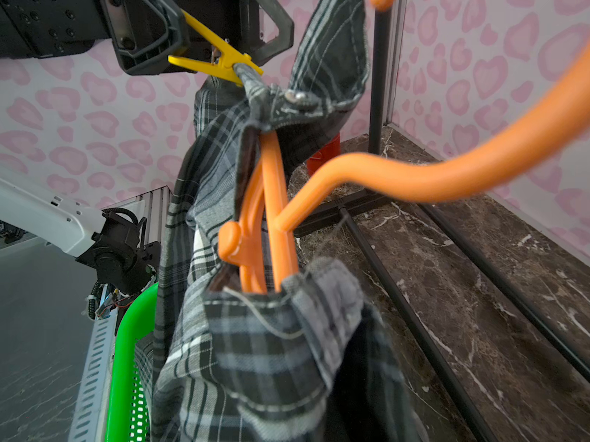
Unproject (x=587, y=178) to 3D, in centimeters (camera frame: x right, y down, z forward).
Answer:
(48.2, -6.5, 39.5)

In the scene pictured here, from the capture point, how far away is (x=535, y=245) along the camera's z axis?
437 millimetres

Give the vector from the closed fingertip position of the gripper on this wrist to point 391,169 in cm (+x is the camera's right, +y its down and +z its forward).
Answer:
(1.8, -6.1, -4.2)

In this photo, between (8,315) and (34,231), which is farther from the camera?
(8,315)

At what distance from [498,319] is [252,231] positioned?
452mm

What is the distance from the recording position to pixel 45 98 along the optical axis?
543 millimetres

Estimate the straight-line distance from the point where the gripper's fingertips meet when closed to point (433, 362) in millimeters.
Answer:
322

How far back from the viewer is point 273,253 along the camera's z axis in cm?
7.8

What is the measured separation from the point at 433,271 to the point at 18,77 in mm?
880

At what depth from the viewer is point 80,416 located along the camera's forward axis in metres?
0.38

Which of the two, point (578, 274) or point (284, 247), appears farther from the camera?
point (578, 274)

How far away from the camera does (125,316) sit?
14.10 inches

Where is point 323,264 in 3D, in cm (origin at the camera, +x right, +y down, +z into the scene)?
(0.8, 1.1, 6.7)

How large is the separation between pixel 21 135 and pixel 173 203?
0.69m

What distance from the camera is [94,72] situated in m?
0.54

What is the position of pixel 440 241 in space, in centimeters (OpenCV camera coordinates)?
(28.2, 3.7, 47.3)

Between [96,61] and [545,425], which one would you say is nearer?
[545,425]

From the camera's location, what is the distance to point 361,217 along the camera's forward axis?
545mm

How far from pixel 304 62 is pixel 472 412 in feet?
1.27

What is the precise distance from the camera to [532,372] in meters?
0.32

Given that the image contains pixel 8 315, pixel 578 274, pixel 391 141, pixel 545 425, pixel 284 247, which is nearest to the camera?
pixel 284 247

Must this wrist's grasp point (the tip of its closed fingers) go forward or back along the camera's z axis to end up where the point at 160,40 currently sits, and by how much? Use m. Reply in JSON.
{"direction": "forward", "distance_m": 0.061}

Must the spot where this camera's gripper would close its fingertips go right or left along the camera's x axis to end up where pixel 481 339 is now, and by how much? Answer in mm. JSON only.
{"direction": "right", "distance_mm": 270}

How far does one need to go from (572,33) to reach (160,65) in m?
0.57

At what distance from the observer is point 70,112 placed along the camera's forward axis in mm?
570

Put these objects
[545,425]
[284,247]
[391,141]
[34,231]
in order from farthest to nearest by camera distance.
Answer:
1. [391,141]
2. [34,231]
3. [545,425]
4. [284,247]

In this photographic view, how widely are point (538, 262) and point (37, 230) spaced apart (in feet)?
2.56
